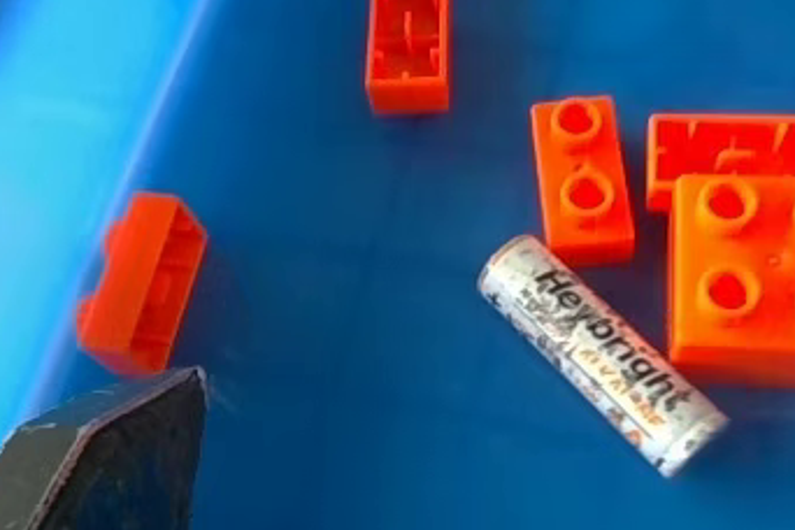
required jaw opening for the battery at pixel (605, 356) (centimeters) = 1.3
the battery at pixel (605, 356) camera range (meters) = 0.146
